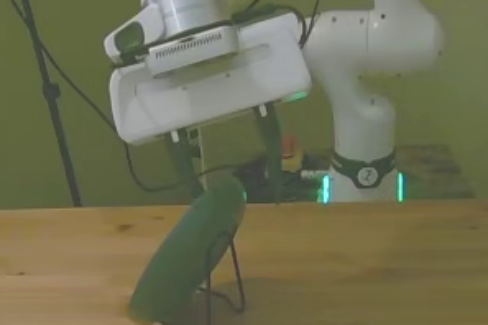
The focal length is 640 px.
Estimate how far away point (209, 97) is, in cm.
62.3
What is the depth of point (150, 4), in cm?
60.6
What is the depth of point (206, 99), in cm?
62.3
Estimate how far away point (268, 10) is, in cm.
62.7
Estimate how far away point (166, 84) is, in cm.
62.6
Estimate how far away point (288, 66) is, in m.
0.615
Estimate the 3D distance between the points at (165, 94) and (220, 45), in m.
0.072
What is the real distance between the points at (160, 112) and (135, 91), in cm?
3.3
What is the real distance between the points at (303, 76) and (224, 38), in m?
0.085
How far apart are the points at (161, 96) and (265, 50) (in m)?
0.111
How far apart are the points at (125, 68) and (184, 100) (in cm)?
6.5
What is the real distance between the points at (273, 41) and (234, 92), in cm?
6.1
